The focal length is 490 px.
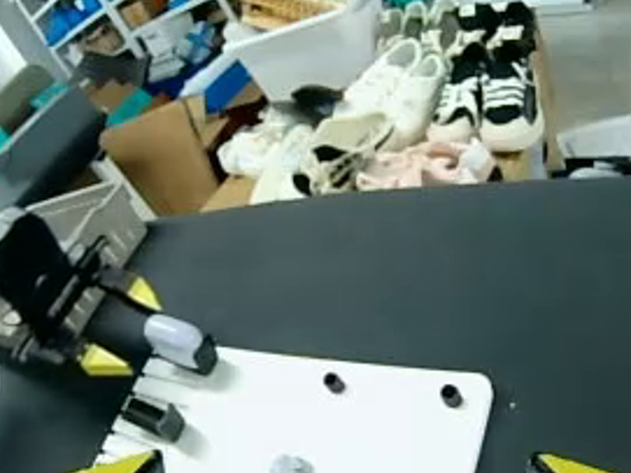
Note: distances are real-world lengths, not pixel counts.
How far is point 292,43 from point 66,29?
13.319 feet

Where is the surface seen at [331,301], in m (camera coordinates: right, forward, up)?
(0.013, 0.385, -0.051)

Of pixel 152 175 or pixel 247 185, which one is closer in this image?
pixel 247 185

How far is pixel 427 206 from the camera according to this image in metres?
0.417

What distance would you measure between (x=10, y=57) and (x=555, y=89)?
189.05 inches

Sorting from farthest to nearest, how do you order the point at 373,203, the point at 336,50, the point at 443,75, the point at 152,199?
the point at 152,199, the point at 336,50, the point at 443,75, the point at 373,203

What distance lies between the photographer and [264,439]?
1.009 ft

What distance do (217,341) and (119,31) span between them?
436.2 cm

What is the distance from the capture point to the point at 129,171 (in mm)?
1781

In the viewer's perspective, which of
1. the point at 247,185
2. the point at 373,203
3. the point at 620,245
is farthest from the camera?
the point at 247,185

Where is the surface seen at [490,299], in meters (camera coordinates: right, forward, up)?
(0.119, 0.318, -0.042)

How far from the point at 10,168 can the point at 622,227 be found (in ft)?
5.069

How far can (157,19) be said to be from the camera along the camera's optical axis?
3.574 meters

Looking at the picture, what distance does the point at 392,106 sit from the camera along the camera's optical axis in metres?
0.946

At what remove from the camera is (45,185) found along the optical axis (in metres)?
1.336

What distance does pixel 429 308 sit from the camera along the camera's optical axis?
0.337m

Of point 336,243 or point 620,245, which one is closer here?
point 620,245

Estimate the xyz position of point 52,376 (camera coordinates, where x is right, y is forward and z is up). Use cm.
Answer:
(-31.0, 49.9, -15.6)

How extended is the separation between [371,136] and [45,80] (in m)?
3.472

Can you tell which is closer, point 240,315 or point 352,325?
point 352,325

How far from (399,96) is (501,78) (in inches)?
8.49

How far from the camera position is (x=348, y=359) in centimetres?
33.7

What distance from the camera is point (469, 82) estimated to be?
86.9cm
